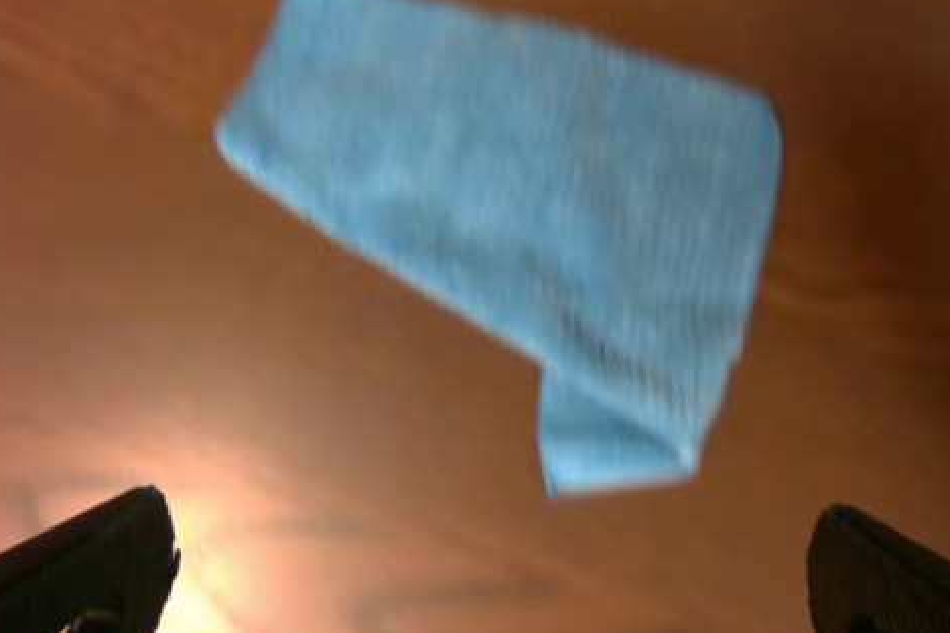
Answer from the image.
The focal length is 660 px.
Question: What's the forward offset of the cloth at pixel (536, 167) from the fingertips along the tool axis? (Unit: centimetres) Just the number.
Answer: 28.0

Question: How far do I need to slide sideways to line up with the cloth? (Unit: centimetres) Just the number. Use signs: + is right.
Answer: 2.4

